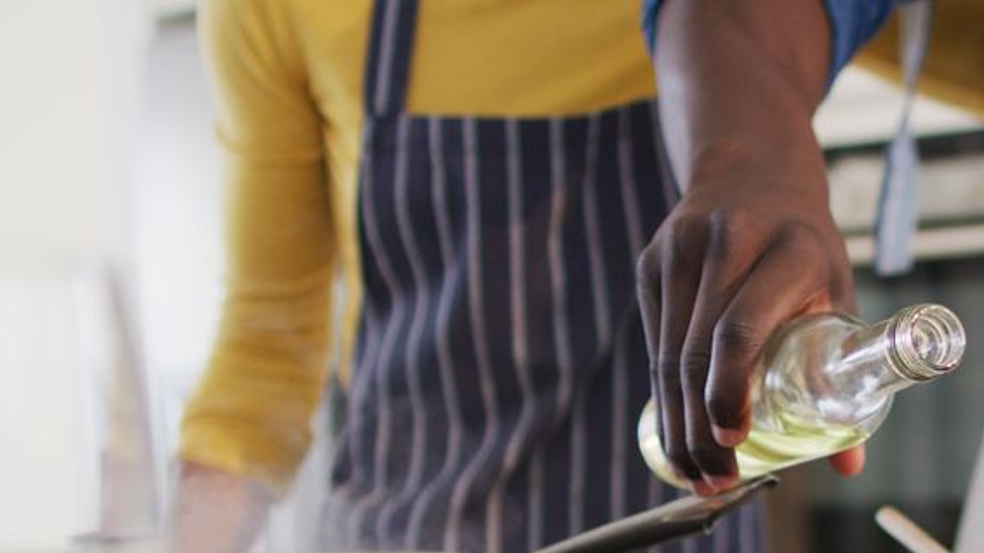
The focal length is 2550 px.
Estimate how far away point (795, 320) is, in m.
1.060
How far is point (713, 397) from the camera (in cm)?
103.5
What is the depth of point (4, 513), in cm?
69.6
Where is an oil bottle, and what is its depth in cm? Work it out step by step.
Position in the image: (828, 385)
Edge pixels: (651, 468), (958, 322)
Apparent size = sqrt((958 - 651)**2 + (468 - 322)**2) = 340 px
Real size ~ 14.2 cm
Distance = focal length * real size / apparent size = 2550 * 14.2 / 340 = 106.5 cm
